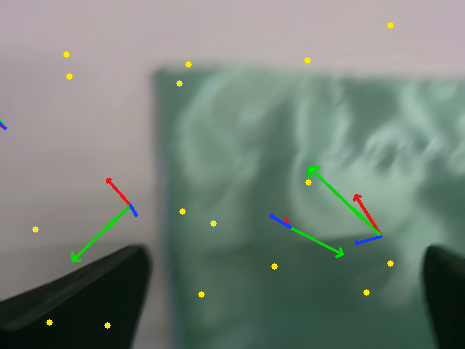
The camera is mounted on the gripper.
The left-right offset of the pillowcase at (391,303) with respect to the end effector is 0.040 m right.
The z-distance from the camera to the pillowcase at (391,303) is 0.174 m.
